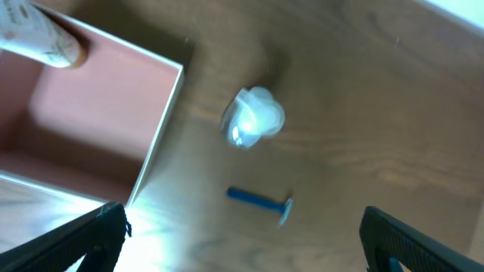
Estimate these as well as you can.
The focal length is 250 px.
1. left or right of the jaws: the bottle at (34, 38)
Left.
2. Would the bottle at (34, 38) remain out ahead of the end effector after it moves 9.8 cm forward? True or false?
True.
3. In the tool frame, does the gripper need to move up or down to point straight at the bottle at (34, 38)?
Up.
